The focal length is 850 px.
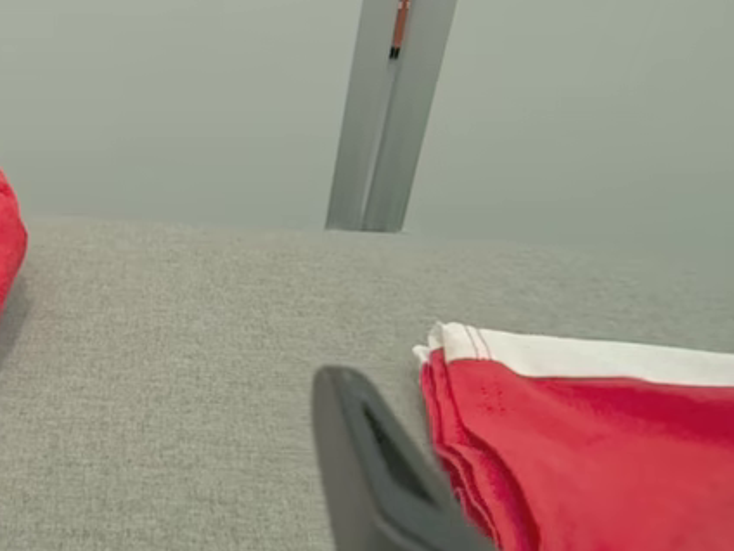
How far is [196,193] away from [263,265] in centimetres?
38.6

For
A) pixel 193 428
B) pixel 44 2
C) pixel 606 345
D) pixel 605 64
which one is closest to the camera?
pixel 193 428

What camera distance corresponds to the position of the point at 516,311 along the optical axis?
0.43 metres

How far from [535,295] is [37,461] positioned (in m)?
0.27

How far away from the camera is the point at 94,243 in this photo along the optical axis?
17.16 inches

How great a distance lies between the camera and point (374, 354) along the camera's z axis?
14.61 inches

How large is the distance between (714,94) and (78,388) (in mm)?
727

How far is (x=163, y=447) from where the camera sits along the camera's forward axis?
0.947 feet

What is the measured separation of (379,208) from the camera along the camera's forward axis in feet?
2.81

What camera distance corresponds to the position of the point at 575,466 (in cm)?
30.2

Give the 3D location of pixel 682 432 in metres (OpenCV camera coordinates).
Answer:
(0.108, 0.056, 0.338)

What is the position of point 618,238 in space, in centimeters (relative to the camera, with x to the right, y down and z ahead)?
(23.3, -3.3, 92.2)

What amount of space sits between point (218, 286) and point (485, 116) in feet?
1.60

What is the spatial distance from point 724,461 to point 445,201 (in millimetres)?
559

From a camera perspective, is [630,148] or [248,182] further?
[630,148]

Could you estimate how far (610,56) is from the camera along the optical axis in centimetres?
83.9

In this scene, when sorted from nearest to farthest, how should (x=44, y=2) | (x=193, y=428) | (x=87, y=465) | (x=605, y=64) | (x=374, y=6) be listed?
1. (x=87, y=465)
2. (x=193, y=428)
3. (x=44, y=2)
4. (x=374, y=6)
5. (x=605, y=64)

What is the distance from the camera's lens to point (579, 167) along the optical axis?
0.88 metres

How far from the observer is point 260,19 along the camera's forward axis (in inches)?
29.50

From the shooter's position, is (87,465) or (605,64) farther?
(605,64)

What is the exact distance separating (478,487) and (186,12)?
0.57 m

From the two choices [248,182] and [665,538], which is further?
[248,182]

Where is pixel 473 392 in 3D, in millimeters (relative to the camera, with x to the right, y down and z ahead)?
(37, 43, 328)
